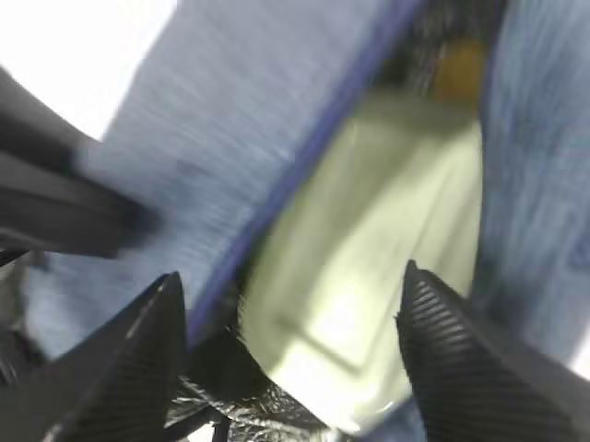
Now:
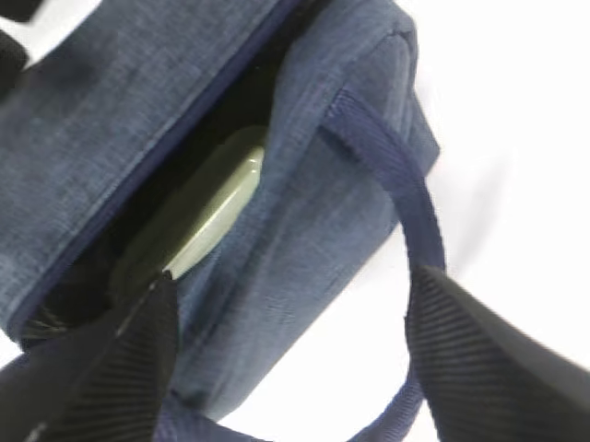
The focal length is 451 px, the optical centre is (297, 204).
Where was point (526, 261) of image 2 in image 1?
out of view
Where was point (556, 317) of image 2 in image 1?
out of view
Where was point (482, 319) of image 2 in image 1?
on the gripper
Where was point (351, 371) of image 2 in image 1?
out of view
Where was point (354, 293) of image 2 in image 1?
out of view
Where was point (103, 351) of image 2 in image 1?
on the gripper
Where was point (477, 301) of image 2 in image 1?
on the gripper
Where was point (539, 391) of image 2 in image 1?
on the gripper
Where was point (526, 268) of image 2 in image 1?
out of view
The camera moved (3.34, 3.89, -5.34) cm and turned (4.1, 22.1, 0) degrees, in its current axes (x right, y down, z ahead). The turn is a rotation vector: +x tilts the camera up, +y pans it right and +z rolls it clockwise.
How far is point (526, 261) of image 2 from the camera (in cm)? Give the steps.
Match in image 1: out of view, so can't triangulate
Depth by eye: about 30.2 cm
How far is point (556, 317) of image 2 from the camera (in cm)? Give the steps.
Match in image 1: out of view, so can't triangulate
Depth by eye: about 29.1 cm
